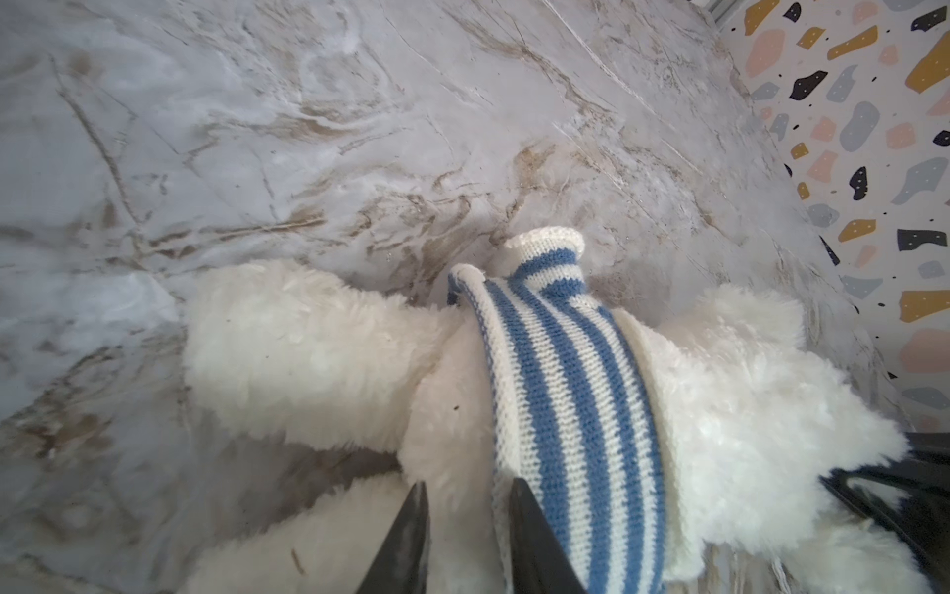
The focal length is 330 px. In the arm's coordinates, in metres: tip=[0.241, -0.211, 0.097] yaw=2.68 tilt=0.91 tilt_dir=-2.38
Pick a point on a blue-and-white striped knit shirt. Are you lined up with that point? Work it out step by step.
Blue-and-white striped knit shirt: pixel (575, 434)
Going straight down, the gripper lands at: (461, 504)
Offset right in the picture ≈ 0.033 m
Offset up in the picture ≈ 0.017 m
Picture right, in the arm's axes = (cos(yaw), sin(yaw)) = (cos(2.68), sin(2.68)) = (-0.895, 0.445)
Picture up, in the arm's axes = (-sin(yaw), cos(yaw)) = (-0.445, -0.895)
Move = offset right · picture right + offset up · picture up = 0.033 · (-0.895, 0.445) + 0.017 · (-0.445, -0.895) = (-0.037, -0.001) m
Target = tip + move = (0.241, -0.211) + (-0.037, -0.001) = (0.204, -0.212) m
Length of the move = √((-0.037)² + (-0.001)²) = 0.037 m
Lined up (within 0.02 m)? 0.037 ≥ 0.02, so no
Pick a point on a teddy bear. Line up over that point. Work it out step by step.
Teddy bear: pixel (717, 415)
Going straight down, the gripper lands at: (461, 504)
Offset right in the picture ≈ 0.101 m
Offset up in the picture ≈ 0.024 m
Picture right, in the arm's axes = (cos(yaw), sin(yaw)) = (cos(2.68), sin(2.68)) = (-0.895, 0.445)
Picture up, in the arm's axes = (-sin(yaw), cos(yaw)) = (-0.445, -0.895)
Move = offset right · picture right + offset up · picture up = 0.101 · (-0.895, 0.445) + 0.024 · (-0.445, -0.895) = (-0.101, 0.023) m
Target = tip + move = (0.241, -0.211) + (-0.101, 0.023) = (0.140, -0.188) m
Length of the move = √((-0.101)² + 0.023²) = 0.104 m
Lined up before the move (within 0.02 m)? 0.104 ≥ 0.02, so no
